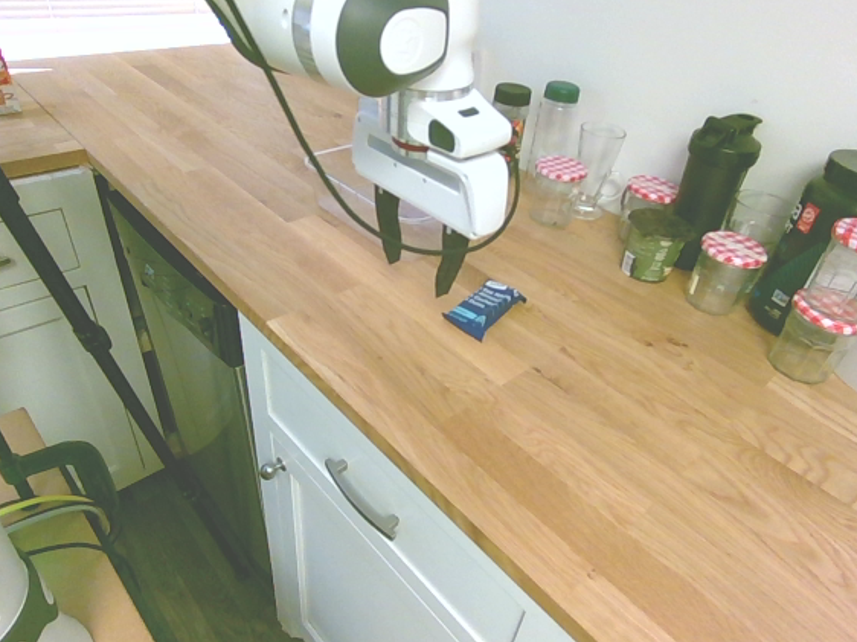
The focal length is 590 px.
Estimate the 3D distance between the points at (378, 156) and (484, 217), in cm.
14.9
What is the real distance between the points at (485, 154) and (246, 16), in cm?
22.2
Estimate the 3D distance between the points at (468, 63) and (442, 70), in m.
0.034
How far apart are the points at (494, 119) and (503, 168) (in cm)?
4.3
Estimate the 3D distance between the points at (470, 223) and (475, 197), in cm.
2.9
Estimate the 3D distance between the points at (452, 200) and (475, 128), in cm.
7.3
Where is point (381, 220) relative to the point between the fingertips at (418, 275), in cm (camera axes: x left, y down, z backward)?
4.1, -6.1, 0.9
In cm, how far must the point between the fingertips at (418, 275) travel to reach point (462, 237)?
9.7
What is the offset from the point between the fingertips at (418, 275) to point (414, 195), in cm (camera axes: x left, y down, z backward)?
0.2, -7.3, 8.1
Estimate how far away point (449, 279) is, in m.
0.637
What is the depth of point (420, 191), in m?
0.589
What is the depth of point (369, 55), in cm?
42.0
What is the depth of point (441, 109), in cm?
51.8
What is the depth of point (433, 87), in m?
0.511
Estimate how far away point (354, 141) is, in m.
0.638
